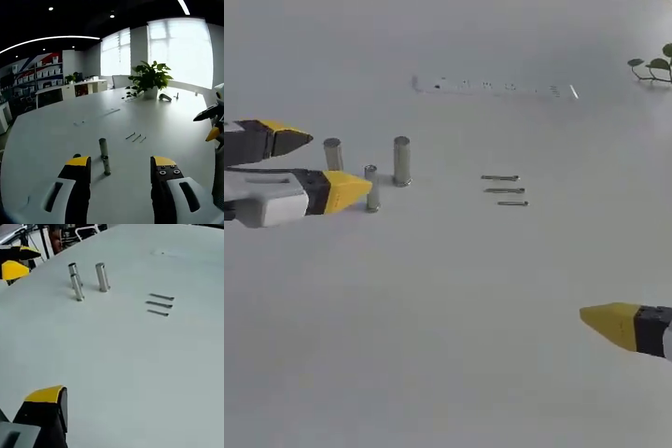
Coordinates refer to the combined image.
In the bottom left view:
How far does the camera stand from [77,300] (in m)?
0.373

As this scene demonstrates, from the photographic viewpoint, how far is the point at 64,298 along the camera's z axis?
39.2 centimetres

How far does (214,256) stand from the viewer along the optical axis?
1.403ft

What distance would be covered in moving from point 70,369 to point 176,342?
0.537ft

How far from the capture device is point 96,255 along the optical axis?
1.854ft

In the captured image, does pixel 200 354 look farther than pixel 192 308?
No

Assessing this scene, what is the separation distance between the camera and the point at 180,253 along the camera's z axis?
0.469 m

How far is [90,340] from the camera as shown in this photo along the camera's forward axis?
0.280m

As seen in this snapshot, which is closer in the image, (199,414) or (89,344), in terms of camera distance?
(199,414)

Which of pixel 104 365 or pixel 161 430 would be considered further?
pixel 104 365

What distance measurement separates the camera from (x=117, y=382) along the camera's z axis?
0.717 ft

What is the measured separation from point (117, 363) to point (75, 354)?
0.071 meters

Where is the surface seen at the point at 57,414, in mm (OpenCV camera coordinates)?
(-32, 45, 86)

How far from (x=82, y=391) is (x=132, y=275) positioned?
0.311m

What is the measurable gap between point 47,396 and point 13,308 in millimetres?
410

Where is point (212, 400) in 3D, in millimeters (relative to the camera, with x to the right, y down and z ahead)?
(116, 82, 169)

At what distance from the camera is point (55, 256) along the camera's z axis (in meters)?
0.663
